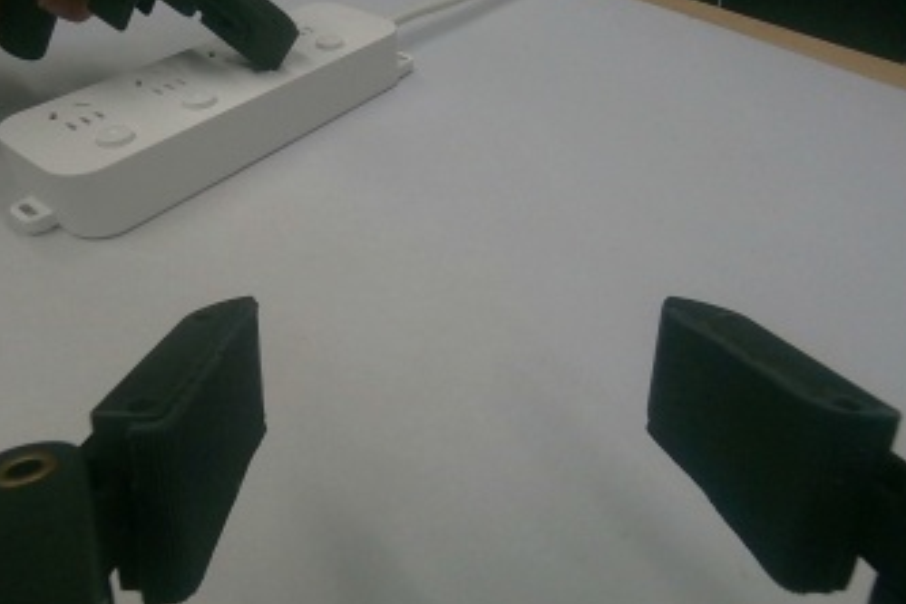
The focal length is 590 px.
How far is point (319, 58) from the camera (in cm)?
29.5
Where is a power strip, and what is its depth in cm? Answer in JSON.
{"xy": [126, 145], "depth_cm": 23.4}
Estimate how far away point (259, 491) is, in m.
0.164
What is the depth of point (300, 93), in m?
0.286
